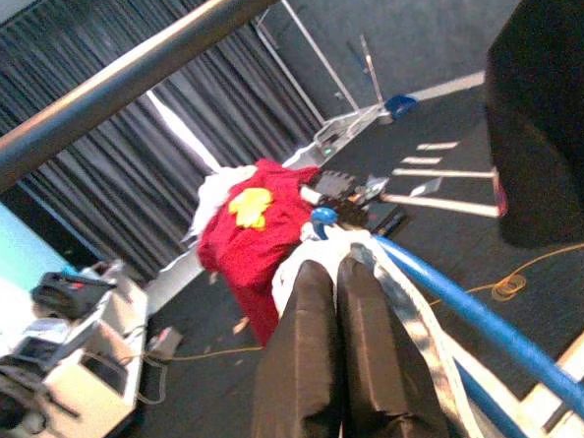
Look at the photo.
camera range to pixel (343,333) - 72 millimetres
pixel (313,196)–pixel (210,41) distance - 1082 millimetres
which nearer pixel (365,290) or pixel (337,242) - pixel (365,290)
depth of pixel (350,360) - 66 millimetres
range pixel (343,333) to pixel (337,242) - 34 millimetres
